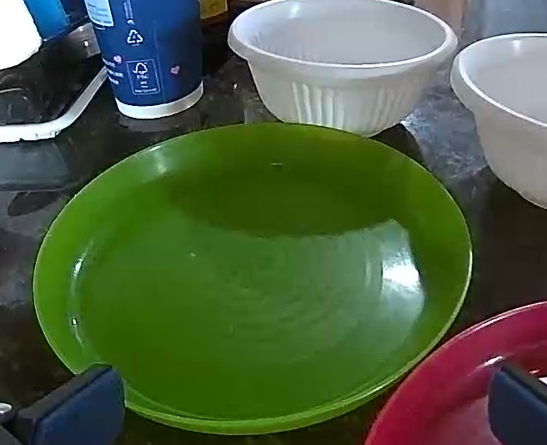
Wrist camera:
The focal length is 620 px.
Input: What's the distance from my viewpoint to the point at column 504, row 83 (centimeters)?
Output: 31.5
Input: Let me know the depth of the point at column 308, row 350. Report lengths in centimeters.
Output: 23.5
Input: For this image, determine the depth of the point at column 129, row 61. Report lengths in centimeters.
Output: 36.2
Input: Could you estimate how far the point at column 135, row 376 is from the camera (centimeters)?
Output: 23.0
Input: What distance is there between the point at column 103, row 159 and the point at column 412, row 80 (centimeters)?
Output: 18.2
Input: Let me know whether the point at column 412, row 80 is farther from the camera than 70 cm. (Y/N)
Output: N
